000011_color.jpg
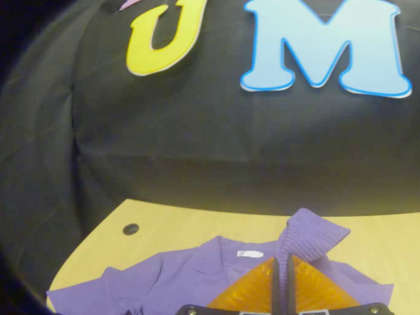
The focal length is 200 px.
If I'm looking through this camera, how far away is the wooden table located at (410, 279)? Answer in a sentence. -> It's about 15.1 centimetres away.
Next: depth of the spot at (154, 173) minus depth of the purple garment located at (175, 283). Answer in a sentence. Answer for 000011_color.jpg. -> The spot at (154, 173) is farther by 25.8 centimetres.
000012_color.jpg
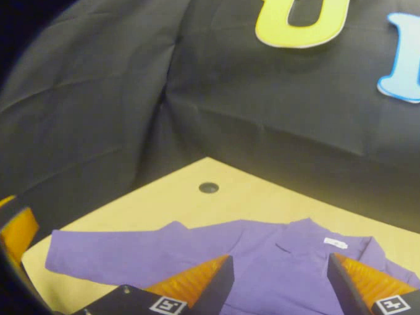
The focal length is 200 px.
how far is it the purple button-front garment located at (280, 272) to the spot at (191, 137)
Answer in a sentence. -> It comes to 57.6 centimetres.
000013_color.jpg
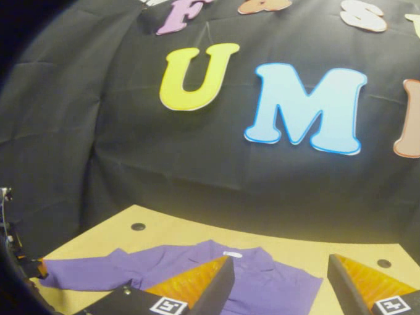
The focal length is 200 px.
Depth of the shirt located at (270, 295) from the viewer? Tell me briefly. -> Approximately 31.0 centimetres.
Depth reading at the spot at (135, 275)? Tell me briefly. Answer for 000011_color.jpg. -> 33.4 centimetres, roughly.
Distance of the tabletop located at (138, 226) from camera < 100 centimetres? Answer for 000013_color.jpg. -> yes
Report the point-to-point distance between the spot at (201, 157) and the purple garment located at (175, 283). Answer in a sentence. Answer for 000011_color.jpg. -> It's about 32.9 centimetres.
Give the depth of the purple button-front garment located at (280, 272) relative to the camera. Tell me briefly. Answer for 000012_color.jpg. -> Around 25.5 centimetres.
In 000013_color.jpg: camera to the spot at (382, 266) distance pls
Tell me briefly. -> 32.4 centimetres.
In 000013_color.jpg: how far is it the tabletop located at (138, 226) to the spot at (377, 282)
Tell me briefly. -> roughly 70.4 centimetres
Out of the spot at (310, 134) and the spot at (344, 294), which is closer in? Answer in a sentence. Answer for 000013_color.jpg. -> The spot at (344, 294) is the nearer one.
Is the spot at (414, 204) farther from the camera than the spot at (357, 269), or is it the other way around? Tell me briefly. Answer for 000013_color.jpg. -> Probably the spot at (414, 204).
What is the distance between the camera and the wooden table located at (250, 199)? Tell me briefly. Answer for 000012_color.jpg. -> 47.3 centimetres.
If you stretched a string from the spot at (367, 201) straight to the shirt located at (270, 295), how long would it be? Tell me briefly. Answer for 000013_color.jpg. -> Straight line: 46.1 centimetres.
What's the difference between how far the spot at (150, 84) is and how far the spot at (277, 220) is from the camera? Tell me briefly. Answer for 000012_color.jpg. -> About 39.8 centimetres further away.
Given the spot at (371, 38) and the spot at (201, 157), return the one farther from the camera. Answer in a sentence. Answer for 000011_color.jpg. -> I think the spot at (201, 157).
